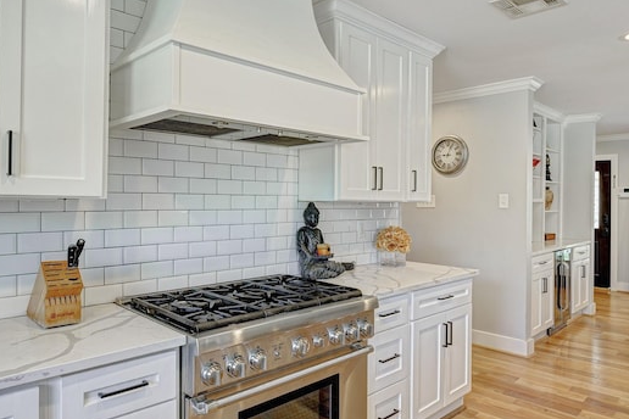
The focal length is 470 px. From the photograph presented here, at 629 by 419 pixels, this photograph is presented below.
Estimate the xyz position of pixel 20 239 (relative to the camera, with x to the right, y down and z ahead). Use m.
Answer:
(-1.09, 0.11, 1.74)

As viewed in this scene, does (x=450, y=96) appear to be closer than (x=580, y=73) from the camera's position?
No

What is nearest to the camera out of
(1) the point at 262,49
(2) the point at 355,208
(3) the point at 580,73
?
(1) the point at 262,49

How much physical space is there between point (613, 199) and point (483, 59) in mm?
5007

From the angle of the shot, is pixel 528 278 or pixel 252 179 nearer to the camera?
pixel 252 179

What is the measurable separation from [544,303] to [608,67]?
7.20 ft

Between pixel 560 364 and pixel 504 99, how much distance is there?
7.71 feet

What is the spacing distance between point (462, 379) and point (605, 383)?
143cm

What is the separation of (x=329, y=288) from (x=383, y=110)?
1.17 meters

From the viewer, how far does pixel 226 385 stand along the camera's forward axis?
5.27 ft

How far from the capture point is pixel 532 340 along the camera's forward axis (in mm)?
4201

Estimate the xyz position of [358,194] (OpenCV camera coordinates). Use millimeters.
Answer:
(250, -85, 2631)

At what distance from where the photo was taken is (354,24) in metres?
2.63

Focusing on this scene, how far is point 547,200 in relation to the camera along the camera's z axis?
5.45 m

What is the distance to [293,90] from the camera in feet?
6.43

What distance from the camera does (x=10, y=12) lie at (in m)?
1.44

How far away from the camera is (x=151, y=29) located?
1.80 m

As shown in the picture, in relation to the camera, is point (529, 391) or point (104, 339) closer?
point (104, 339)

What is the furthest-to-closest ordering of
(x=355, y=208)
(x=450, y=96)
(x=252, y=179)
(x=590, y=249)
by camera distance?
(x=590, y=249), (x=450, y=96), (x=355, y=208), (x=252, y=179)

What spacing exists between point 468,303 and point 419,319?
22.1 inches

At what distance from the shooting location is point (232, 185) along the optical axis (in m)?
2.39

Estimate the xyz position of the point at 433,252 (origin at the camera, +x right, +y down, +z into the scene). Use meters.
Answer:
(1.20, 0.44, 4.71)

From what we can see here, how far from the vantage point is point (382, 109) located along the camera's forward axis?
2797 mm
